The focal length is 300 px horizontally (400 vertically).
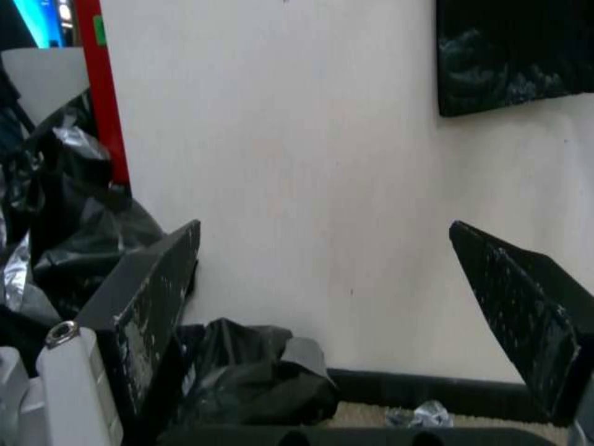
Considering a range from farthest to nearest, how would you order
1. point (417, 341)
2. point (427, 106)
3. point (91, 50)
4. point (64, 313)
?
1. point (91, 50)
2. point (417, 341)
3. point (427, 106)
4. point (64, 313)

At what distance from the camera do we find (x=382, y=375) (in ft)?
1.720

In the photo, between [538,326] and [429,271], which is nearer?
[538,326]

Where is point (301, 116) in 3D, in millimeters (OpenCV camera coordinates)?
(4, -115, 435)

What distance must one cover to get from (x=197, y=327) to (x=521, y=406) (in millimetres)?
558

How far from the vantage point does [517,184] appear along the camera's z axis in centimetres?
41.9

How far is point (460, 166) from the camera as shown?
0.423 metres

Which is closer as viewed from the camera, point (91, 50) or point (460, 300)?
point (460, 300)

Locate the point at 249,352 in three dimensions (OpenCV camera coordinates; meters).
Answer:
(-0.070, 0.135, 0.419)

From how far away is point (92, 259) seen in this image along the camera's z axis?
0.359m

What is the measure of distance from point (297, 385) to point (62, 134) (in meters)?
0.592

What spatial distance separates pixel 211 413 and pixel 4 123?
2.304 feet

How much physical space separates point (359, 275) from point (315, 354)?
116 mm

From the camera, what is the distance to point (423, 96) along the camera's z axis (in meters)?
0.406

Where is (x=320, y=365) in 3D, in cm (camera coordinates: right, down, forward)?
(3.3, 16.0, 45.4)

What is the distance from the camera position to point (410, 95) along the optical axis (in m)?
0.408

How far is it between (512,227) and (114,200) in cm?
59.3

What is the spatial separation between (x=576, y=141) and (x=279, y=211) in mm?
406

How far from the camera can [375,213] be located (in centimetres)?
45.6

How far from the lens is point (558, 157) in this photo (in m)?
0.404

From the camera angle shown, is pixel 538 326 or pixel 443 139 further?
pixel 443 139

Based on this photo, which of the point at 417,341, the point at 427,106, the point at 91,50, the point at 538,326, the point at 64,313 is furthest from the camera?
the point at 91,50

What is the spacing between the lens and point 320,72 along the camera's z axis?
417 mm
